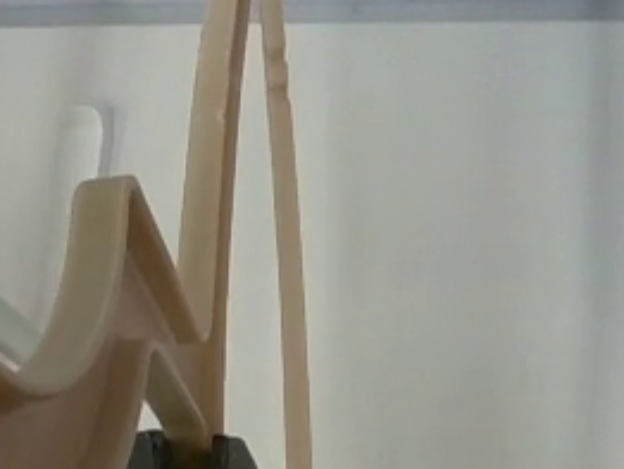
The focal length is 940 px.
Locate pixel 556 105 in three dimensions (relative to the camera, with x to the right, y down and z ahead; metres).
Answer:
(0.155, -0.081, 0.630)

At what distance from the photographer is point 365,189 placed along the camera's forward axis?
0.619 m

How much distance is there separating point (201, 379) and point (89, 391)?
3.8cm

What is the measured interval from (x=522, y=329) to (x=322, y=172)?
0.535 feet

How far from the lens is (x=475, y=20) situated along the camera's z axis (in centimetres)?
66.1

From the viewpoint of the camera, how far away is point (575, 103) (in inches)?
24.78

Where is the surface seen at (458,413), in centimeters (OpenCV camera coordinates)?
(8.6, 10.6, 55.7)

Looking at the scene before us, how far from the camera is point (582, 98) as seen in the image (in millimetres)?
630

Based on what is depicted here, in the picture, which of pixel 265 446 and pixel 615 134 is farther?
pixel 615 134

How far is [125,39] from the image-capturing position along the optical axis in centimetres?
68.3

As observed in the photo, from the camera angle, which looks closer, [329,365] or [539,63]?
[329,365]

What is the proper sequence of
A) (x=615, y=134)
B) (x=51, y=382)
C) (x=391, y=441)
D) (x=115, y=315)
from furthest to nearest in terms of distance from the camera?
(x=615, y=134)
(x=391, y=441)
(x=115, y=315)
(x=51, y=382)

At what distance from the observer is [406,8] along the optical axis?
0.670 meters

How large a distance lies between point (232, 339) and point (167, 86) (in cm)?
19.3

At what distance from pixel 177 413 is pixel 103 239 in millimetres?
32

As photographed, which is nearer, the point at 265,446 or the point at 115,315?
the point at 115,315

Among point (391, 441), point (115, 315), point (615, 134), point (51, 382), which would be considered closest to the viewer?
point (51, 382)

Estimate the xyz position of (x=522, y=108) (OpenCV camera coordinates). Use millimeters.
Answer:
(134, -80, 631)

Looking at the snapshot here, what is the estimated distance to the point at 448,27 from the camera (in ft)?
2.167

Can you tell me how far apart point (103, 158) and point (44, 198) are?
0.050m

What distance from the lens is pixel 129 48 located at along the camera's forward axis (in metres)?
0.679

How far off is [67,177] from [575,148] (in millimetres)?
332

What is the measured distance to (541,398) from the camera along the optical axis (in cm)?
55.6
